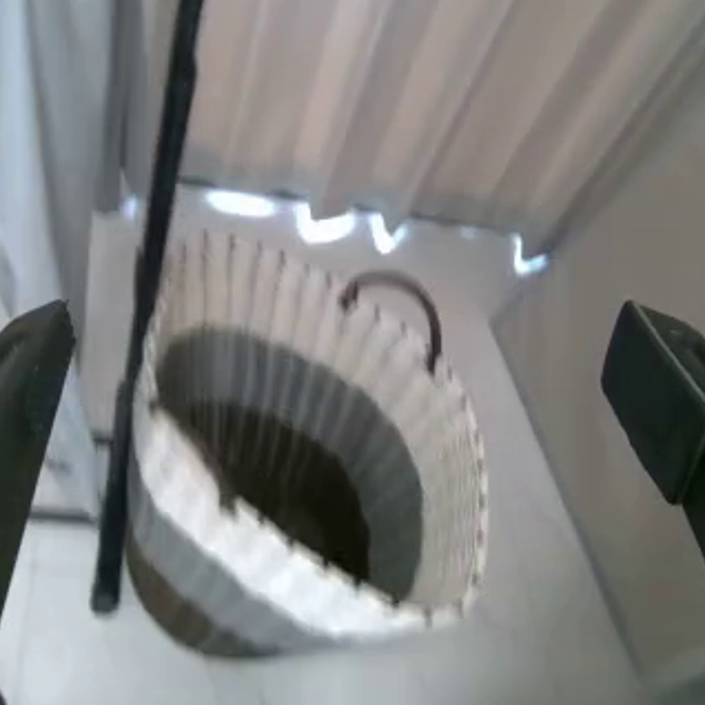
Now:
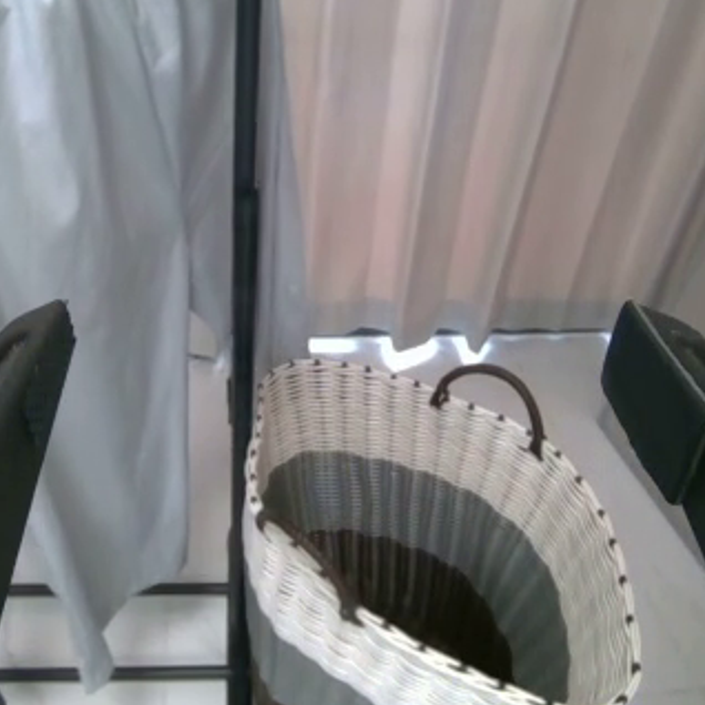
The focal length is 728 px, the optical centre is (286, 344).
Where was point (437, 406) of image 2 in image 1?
[344, 307]
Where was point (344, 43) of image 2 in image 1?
out of view
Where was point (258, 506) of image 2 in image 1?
[152, 388]
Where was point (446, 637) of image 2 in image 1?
[313, 511]
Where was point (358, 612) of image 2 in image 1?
[235, 502]
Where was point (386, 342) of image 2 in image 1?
[304, 210]
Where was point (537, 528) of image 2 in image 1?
[416, 436]
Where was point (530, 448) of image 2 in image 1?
[425, 362]
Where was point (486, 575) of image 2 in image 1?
[361, 466]
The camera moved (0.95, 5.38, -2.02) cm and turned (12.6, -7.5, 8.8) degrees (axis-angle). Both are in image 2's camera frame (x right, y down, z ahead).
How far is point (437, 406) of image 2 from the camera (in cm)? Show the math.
Same point in image 1: (344, 307)
Lens distortion: small
Corrected for the turn = (344, 307) rotated by (-12.6, 7.5, -8.8) degrees = (449, 452)
Shift in y = 452 - 406 = 46 px
Pixels from centre = 452 - 344 = 108 px
Depth = (focal length * move down - pixels from centre * move ahead) / shift = (728 * 5.38 - 108 * (-2.02)) / 46 = (3916.64 - (-218.16)) / 46 = 4134.8 / 46 = 89.9 cm
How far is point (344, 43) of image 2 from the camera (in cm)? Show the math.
Same point in image 1: out of view, so can't triangulate
Depth ~ 130.2 cm
